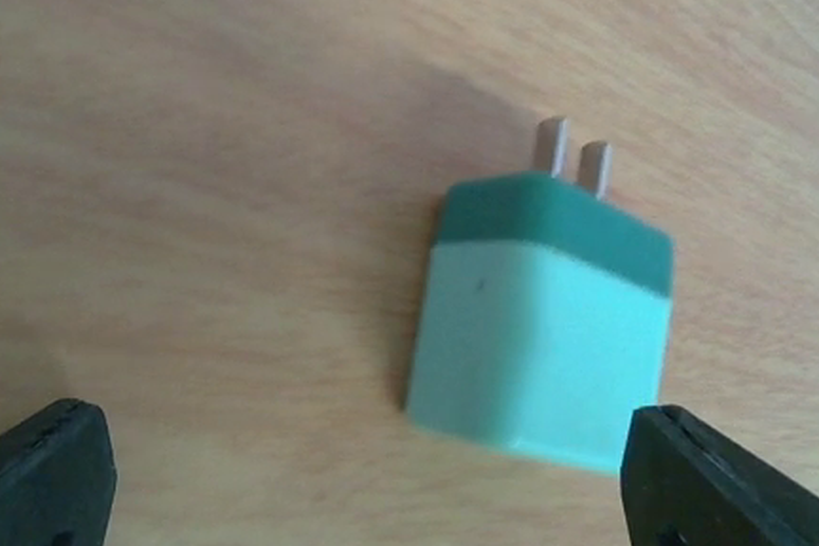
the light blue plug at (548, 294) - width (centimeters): 4
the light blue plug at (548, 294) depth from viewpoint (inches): 5
